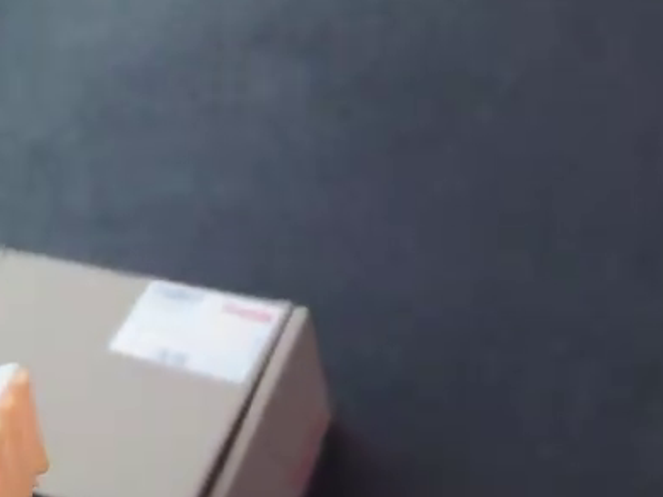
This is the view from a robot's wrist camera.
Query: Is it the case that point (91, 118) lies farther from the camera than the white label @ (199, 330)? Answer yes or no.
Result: yes
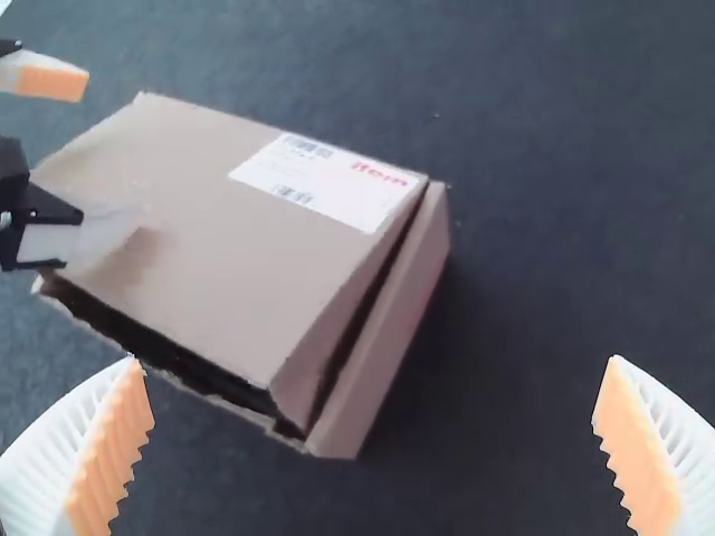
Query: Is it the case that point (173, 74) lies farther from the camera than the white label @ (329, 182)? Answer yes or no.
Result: yes
